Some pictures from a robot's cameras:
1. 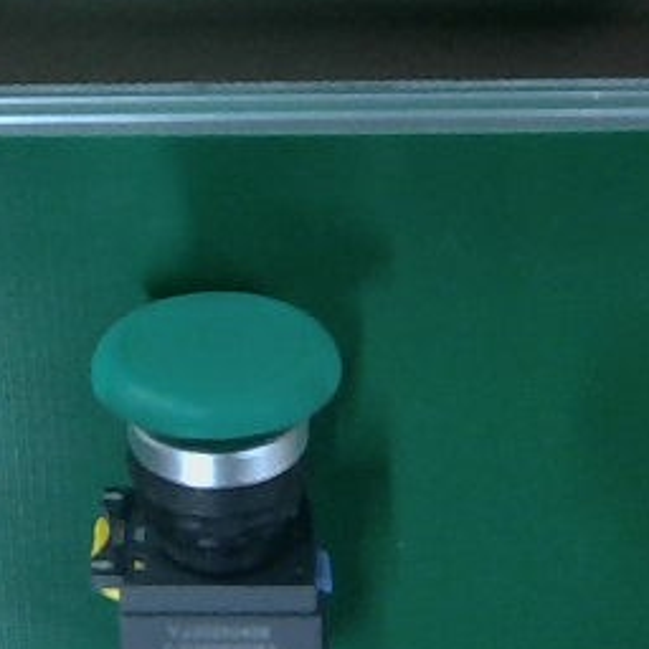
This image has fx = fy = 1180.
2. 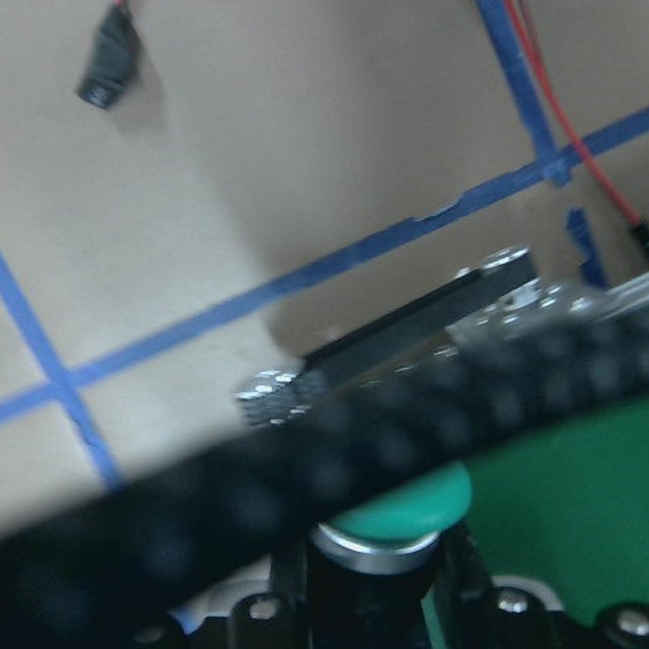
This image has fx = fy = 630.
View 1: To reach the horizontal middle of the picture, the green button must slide right.
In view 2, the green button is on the right.
